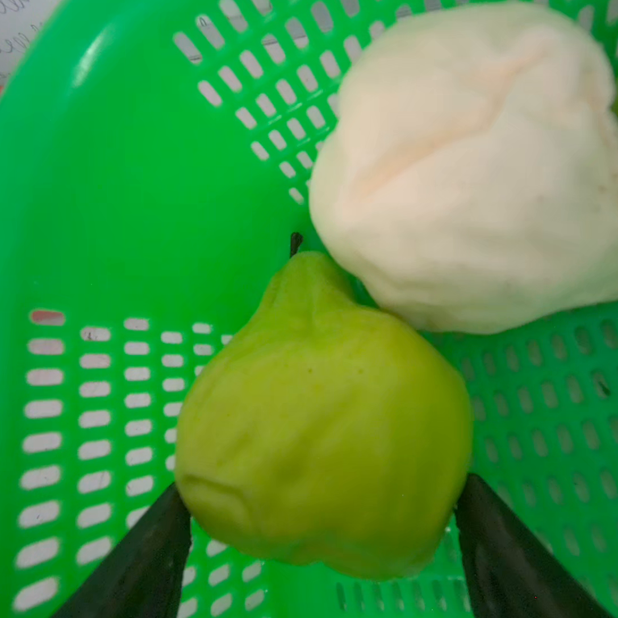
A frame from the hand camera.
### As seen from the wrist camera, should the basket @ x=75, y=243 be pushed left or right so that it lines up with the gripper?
right

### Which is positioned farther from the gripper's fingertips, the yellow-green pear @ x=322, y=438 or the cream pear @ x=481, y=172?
the cream pear

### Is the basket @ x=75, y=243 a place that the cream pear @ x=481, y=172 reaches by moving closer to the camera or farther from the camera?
farther

